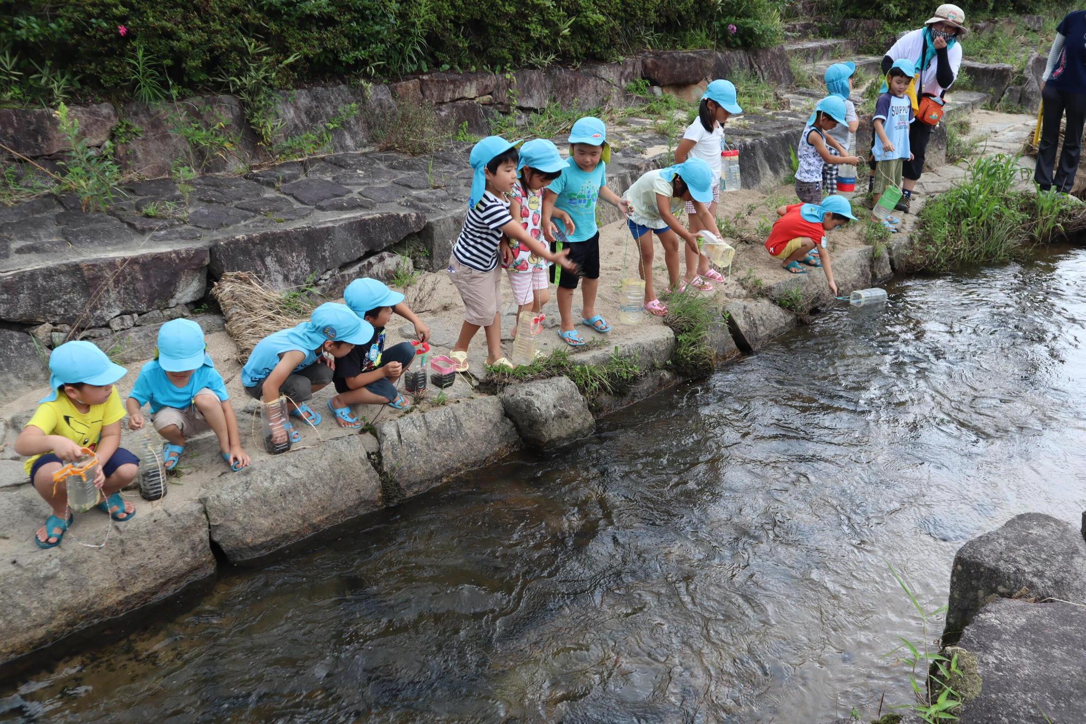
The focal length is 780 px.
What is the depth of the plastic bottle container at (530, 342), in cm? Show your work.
Endpoints: (532, 312), (521, 365)
Physical size ≈ 32.0 cm
Size in the image = √((532 - 521)² + (365 - 312)²) = 54 px
Depth = focal length × physical size / size in the image = 780 × 32.0 / 54 = 462.2 cm
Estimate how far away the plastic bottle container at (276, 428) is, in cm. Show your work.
Endpoints: (272, 400), (281, 453)
Physical size ≈ 25.1 cm
Size in the image = √((281 - 272)² + (453 - 400)²) = 54 px
Depth = focal length × physical size / size in the image = 780 × 25.1 / 54 = 362.6 cm
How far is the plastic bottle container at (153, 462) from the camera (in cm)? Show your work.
Endpoints: (146, 430), (149, 500)
Physical size ≈ 29.8 cm
Size in the image = √((149 - 146)² + (500 - 430)²) = 70 px
Depth = focal length × physical size / size in the image = 780 × 29.8 / 70 = 332.1 cm
